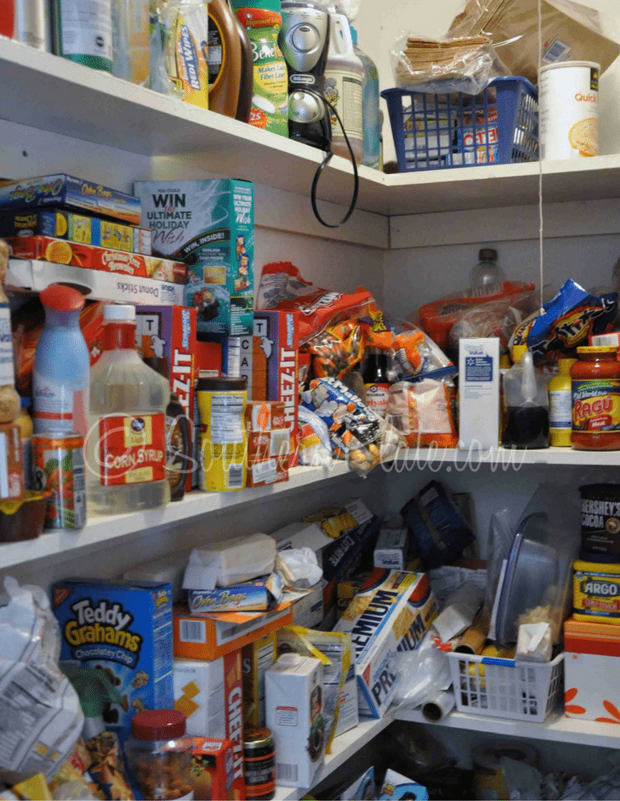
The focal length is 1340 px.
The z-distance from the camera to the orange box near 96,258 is 155 centimeters.
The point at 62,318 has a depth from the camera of 145 centimeters.
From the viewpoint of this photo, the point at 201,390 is 167 centimeters away.
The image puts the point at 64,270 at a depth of 150 centimeters.
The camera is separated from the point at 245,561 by 178 centimeters.
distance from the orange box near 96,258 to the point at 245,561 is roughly 47 centimeters
